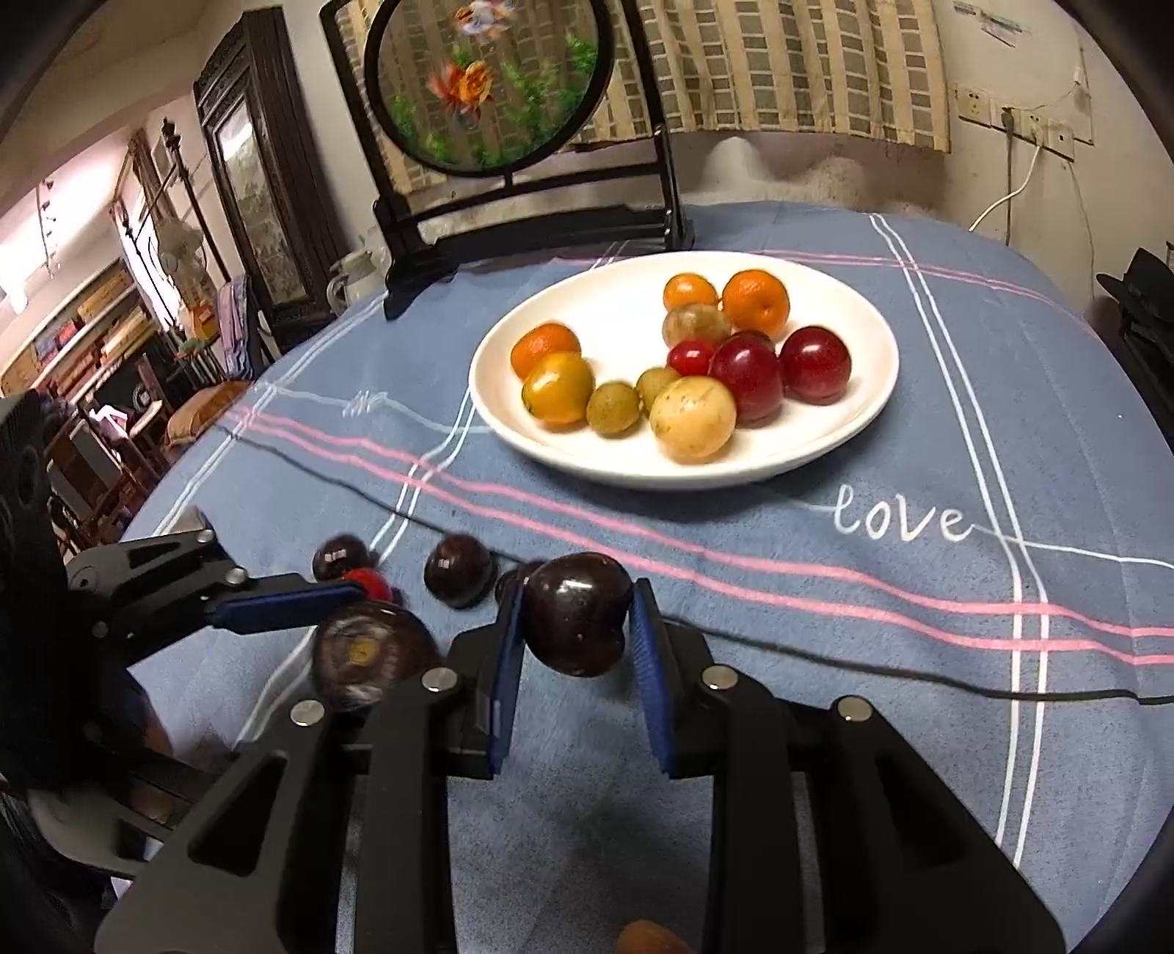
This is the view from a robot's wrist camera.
(1) Is the glossy dark plum under 1 centimetre wide?
Solution: No.
(2) What depth direction, closer to the camera or farther from it, takes the pale yellow fruit at <692, 418> to the glossy dark plum?
Solution: closer
(3) To reach the glossy dark plum, does the white oval plate at <843, 309> need to go left or right, judging by the image?
Solution: left
(4) Seen from the wrist camera, is moving the loose dark plums toward the pale yellow fruit at <692, 418> a move to the right or to the left?
Solution: right
(5) Which way does the loose dark plums have to go in the picture to reach the white oval plate at <843, 309>? Up or down?
Solution: up
(6) Seen from the camera, does the glossy dark plum have to move closer or farther to get over to the loose dark plums?
Solution: farther
